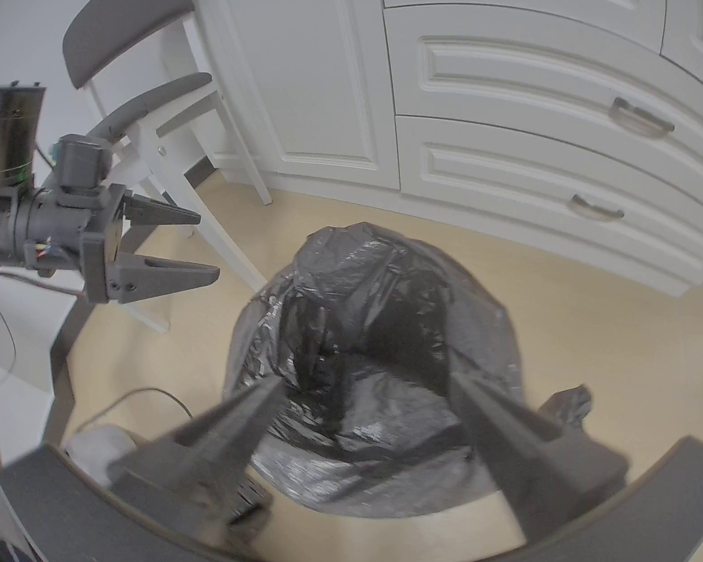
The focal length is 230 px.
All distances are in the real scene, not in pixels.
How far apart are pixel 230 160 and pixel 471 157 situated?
0.793m

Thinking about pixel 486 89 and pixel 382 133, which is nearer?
pixel 486 89

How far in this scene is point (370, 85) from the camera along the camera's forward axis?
32.5 cm

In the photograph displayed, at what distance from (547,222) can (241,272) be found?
0.619m

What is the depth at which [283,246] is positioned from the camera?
0.605m

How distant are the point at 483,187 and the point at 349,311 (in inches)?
14.59

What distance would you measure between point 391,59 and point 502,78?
174mm

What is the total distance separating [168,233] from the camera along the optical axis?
2.591ft

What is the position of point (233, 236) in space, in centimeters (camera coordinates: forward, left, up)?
(67.9, 37.2, 13.5)

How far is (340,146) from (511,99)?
14.13 inches

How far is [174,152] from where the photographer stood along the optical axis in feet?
2.663

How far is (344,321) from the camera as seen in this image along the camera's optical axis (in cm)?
23.4

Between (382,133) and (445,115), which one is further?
(382,133)

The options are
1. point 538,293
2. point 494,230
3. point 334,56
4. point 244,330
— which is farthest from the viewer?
point 494,230

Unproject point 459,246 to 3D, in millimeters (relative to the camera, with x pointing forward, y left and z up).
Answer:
(489, -244, 76)

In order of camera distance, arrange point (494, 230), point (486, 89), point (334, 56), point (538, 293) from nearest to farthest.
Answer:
1. point (486, 89)
2. point (334, 56)
3. point (538, 293)
4. point (494, 230)

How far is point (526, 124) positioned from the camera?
0.252 meters

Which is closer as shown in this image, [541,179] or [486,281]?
[541,179]

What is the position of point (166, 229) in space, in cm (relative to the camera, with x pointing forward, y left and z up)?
(81.7, 78.6, 20.4)

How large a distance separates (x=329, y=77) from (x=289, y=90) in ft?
0.381

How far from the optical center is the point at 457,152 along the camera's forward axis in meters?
0.359

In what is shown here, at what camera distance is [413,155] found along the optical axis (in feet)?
1.347

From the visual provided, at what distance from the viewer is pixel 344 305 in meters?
0.225
